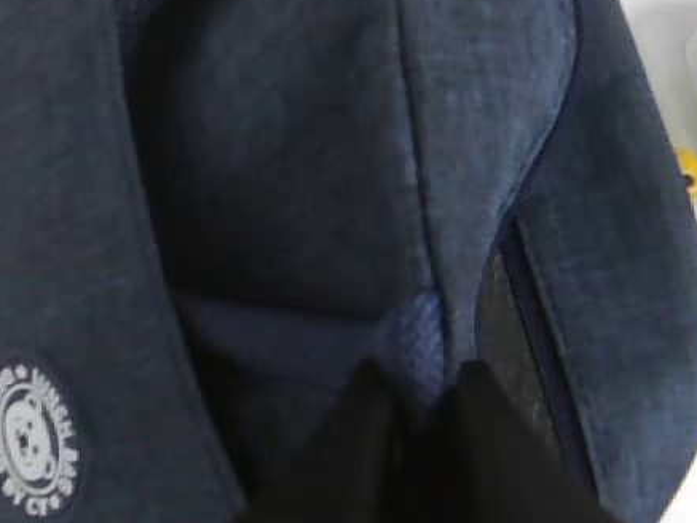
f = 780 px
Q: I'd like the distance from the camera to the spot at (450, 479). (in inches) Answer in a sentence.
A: In this image, the depth of the spot at (450, 479) is roughly 4.0 inches.
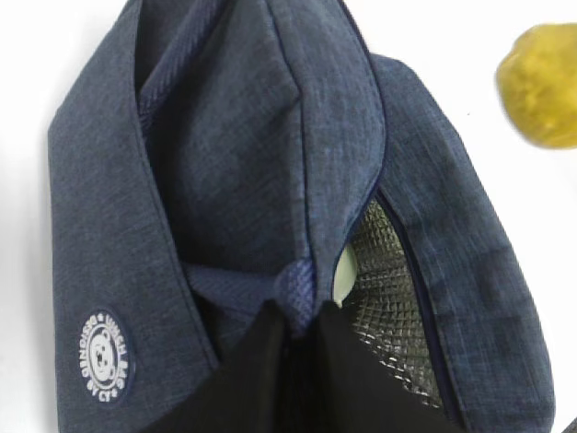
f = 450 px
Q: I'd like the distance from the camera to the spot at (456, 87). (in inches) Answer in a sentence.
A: In this image, the depth of the spot at (456, 87) is roughly 17.6 inches.
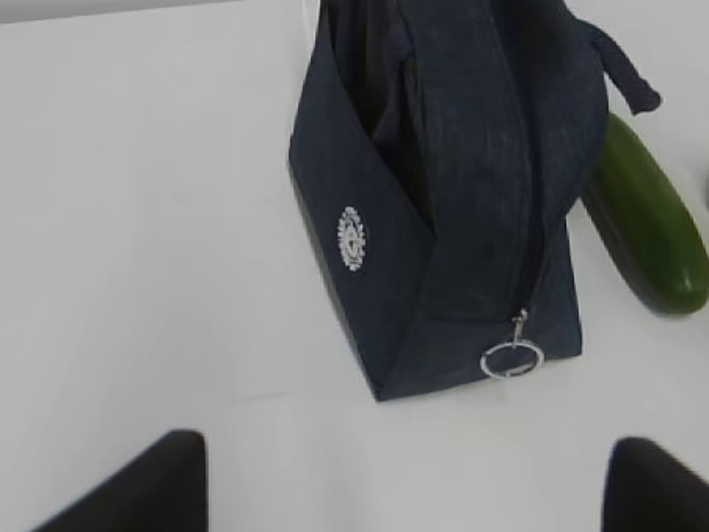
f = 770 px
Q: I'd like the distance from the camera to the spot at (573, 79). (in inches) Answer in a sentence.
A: In this image, the depth of the spot at (573, 79) is roughly 12.0 inches.
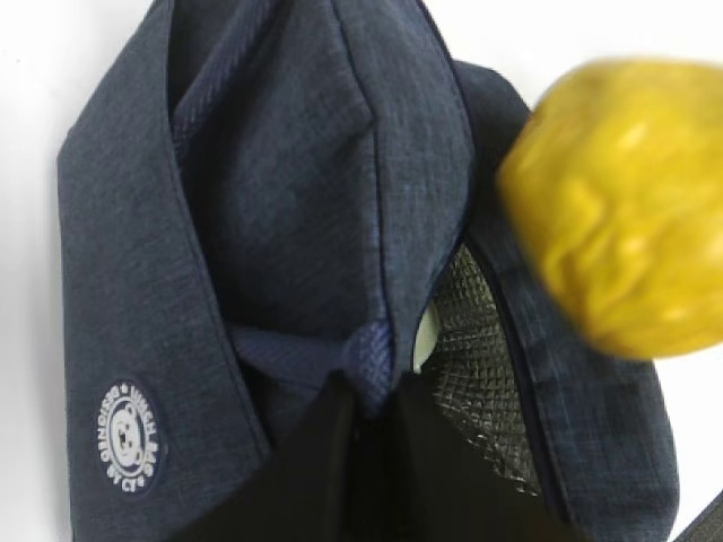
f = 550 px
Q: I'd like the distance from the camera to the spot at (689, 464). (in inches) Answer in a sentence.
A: In this image, the depth of the spot at (689, 464) is roughly 14.9 inches.
